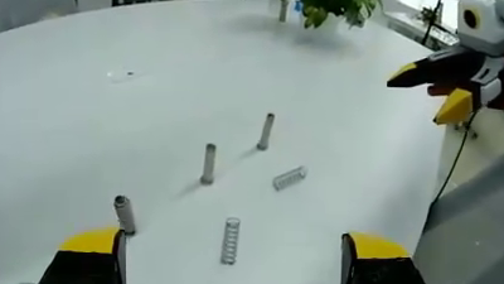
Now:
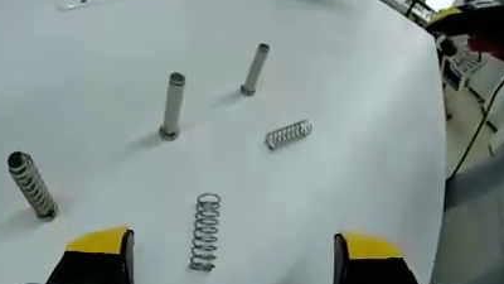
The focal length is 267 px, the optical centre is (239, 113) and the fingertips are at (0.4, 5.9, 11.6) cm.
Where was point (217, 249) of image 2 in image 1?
[238, 251]
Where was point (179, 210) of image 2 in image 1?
[214, 230]
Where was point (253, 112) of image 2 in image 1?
[265, 163]
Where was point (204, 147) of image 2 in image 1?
[231, 189]
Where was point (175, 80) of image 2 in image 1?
[211, 149]
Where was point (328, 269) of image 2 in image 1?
[333, 273]
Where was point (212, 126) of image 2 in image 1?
[236, 175]
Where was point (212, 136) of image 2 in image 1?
[236, 182]
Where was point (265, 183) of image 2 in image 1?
[274, 215]
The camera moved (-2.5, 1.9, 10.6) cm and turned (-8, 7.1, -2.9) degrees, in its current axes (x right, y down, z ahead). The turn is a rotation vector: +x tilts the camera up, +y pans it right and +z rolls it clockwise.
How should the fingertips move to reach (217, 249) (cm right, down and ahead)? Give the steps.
In image 1: (238, 251)
Lens distortion: too large to triangulate
Depth by eye ≈ 15.5 cm
Right of the camera ≈ -1.4 cm
Down from the camera ≈ 8.7 cm
From the fingertips = (right, down, depth) − fingertips = (-1.4, 8.7, 15.5) − (0.4, 5.9, 11.6) = (-1.8, 2.8, 3.9) cm
Between the fingers? no
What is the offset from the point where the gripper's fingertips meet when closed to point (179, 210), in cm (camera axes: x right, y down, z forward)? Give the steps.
In image 1: (214, 230)
Lens distortion: too large to triangulate
Depth by eye ≈ 16.9 cm
Right of the camera ≈ -4.1 cm
Down from the camera ≈ 6.5 cm
From the fingertips = (right, down, depth) − fingertips = (-4.1, 6.5, 16.9) − (0.4, 5.9, 11.6) = (-4.5, 0.6, 5.3) cm
Between the fingers? no
